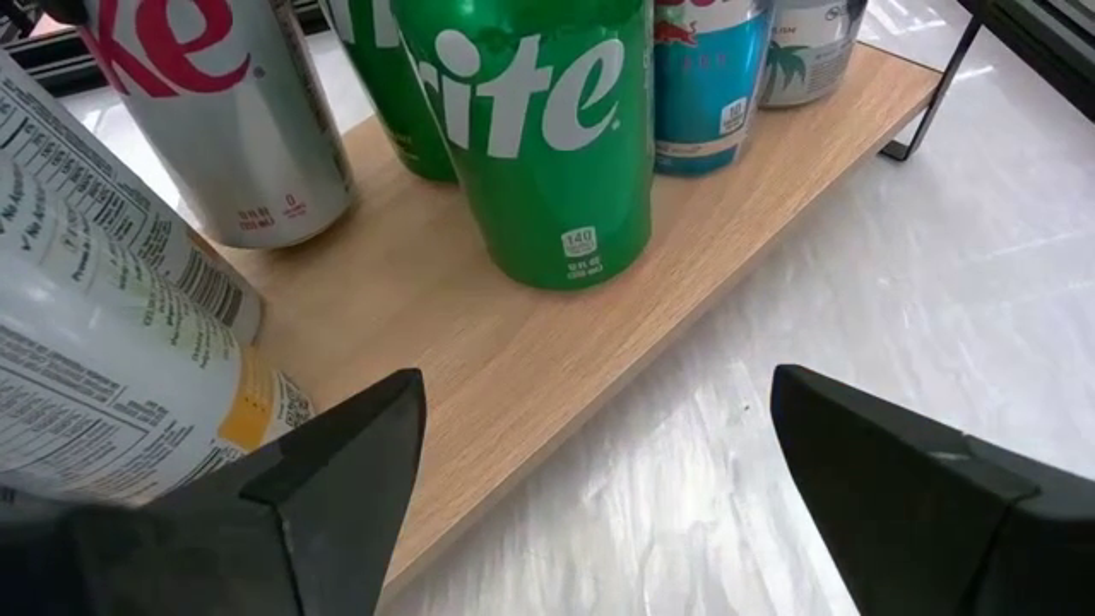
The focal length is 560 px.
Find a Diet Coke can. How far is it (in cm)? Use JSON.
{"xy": [202, 60], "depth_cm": 16.1}
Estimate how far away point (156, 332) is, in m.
0.126
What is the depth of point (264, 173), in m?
0.195
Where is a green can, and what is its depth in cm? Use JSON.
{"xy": [534, 65], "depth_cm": 12.3}
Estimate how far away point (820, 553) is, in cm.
19.3
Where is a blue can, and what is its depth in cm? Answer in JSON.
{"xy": [712, 33], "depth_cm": 17.2}
